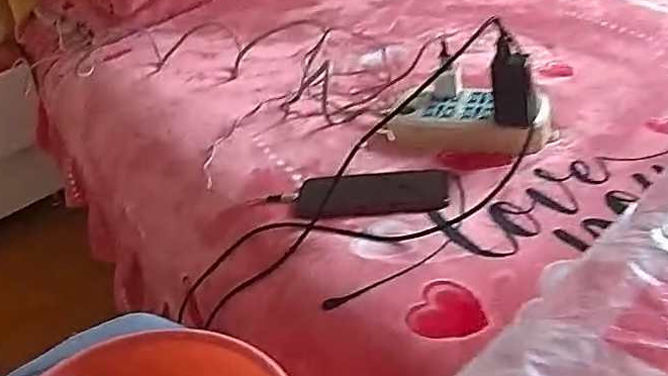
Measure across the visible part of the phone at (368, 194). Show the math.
Actual size ≈ 14.4 cm
Opposite edges: (294, 198), (451, 190)
Size in pixels = √((451 - 294)² + (198 - 190)²) = 157 px
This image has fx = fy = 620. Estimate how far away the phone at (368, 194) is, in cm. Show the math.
Distance = focal length × actual size / size in pixels = 620 × 14.4 / 157 = 56.9 cm
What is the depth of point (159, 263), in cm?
67.7
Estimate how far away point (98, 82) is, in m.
1.077
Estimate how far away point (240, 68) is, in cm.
93.5
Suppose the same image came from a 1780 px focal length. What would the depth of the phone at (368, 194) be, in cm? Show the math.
Distance = focal length × actual size / size in pixels = 1780 × 14.4 / 157 = 163.3 cm
